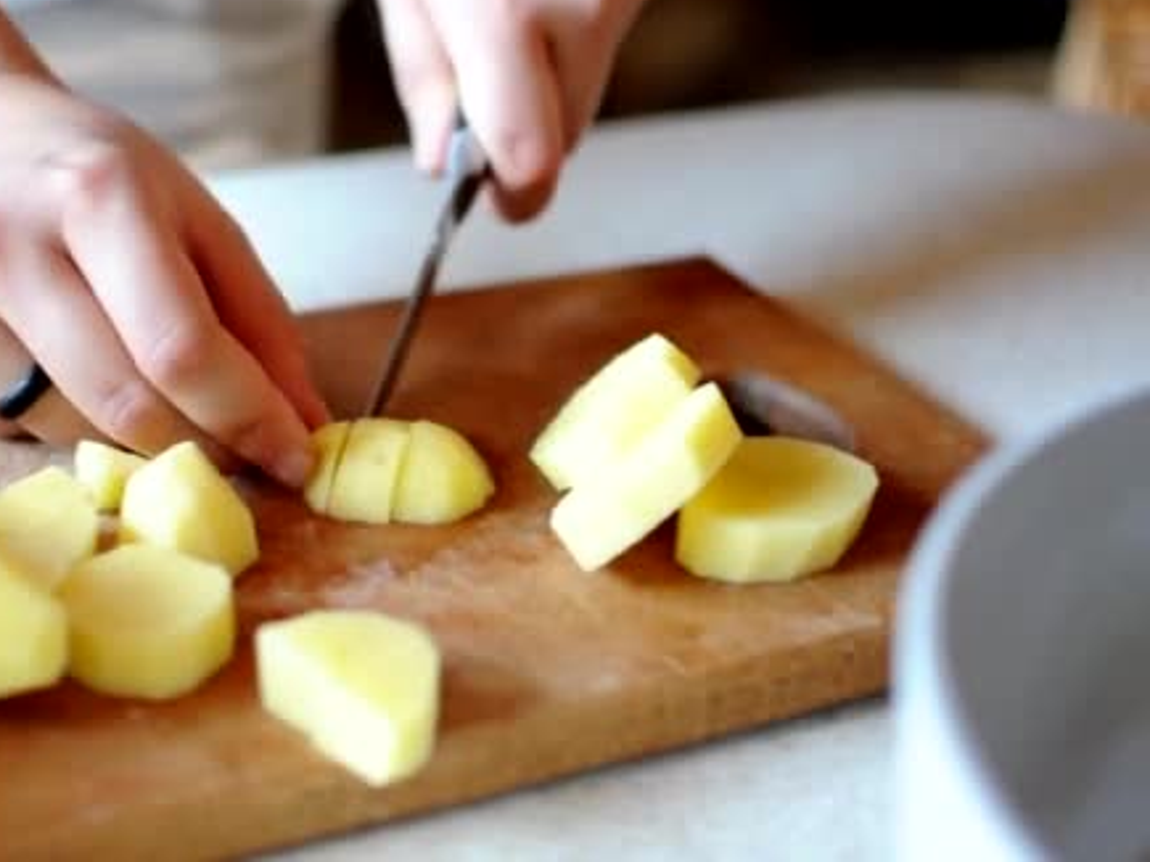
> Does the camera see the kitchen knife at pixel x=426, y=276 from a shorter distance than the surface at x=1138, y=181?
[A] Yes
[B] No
A
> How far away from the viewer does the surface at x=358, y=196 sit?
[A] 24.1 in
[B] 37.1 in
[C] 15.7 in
B
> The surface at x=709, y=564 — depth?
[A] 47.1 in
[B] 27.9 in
B
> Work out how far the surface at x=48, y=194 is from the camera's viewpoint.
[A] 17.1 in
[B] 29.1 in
B
